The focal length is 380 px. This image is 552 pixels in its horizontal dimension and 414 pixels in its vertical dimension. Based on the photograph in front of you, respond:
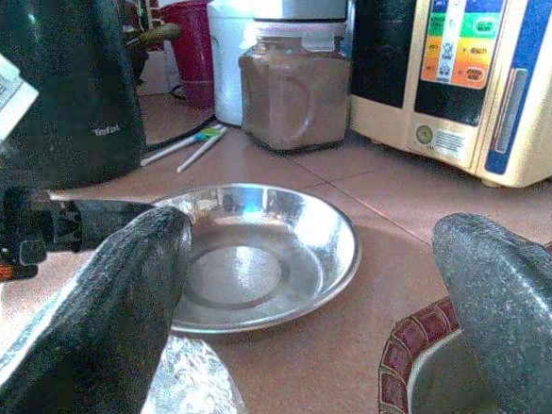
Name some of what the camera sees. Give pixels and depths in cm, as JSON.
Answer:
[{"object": "bowl", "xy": [255, 257], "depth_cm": 27.3}]

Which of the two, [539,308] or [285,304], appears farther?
[285,304]

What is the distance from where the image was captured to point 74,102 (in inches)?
13.71

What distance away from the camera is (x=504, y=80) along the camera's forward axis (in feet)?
0.99

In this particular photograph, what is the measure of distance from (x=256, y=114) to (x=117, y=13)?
174mm

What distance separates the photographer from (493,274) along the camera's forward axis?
2.90 inches

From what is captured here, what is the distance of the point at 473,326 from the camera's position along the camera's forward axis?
3.20 inches

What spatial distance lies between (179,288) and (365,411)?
12.3cm

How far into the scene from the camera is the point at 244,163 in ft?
1.41

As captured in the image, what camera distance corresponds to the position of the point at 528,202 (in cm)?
33.7

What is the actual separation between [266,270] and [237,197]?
0.07 m

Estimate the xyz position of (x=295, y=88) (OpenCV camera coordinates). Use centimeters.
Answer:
(2.1, -12.9, 40.9)

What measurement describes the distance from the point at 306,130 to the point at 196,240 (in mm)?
206

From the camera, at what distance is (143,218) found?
0.09 meters

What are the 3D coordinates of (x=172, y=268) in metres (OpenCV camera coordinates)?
(-0.023, 0.014, 0.085)

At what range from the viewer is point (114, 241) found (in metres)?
0.07

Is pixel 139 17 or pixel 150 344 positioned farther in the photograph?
pixel 139 17

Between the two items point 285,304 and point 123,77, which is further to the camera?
point 123,77
